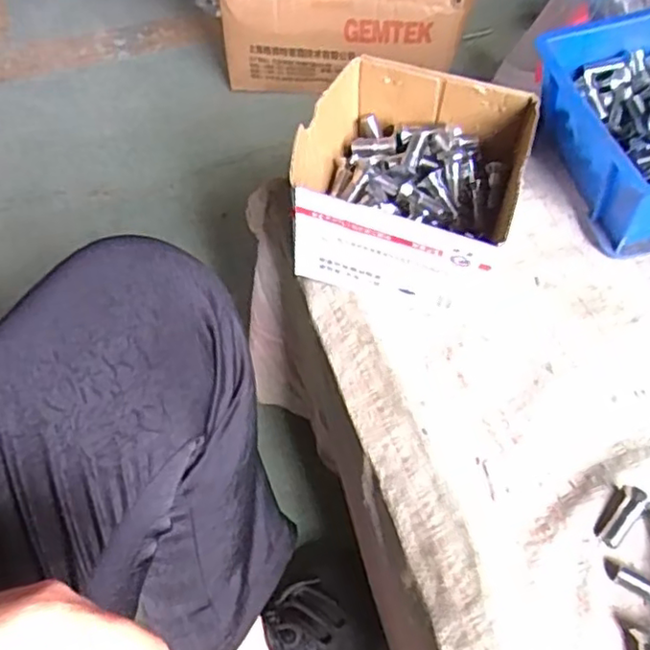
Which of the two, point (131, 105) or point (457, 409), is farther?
point (131, 105)

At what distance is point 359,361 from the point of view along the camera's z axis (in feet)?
1.399

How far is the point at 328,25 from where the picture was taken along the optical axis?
3.140 feet

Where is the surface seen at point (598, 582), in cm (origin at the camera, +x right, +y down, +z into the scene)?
(14.5, 13.6, 34.5)

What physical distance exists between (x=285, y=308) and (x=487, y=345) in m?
0.208

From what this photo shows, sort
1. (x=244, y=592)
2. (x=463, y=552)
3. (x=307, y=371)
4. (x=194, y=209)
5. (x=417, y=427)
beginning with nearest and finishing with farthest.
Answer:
(x=463, y=552), (x=417, y=427), (x=244, y=592), (x=307, y=371), (x=194, y=209)

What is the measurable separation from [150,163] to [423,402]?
2.417 ft

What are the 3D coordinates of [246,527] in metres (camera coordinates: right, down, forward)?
(-0.051, 0.132, 0.425)

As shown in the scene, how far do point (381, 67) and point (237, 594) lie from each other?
15.04 inches

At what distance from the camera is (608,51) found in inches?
19.86

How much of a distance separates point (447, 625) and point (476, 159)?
318 mm

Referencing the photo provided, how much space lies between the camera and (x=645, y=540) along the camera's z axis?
36.0 centimetres

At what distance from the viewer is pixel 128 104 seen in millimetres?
1059

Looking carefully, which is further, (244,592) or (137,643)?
(244,592)

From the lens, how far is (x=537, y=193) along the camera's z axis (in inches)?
20.02

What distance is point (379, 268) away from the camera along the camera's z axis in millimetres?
421

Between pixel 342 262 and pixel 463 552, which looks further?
pixel 342 262

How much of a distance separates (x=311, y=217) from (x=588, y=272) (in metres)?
0.206

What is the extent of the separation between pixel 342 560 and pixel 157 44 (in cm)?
97.1

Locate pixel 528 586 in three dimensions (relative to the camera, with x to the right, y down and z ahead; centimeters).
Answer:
(10.8, 13.8, 34.5)

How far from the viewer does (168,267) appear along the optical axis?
1.187 feet

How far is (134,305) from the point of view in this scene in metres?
0.344

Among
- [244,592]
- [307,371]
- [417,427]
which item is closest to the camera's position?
[417,427]
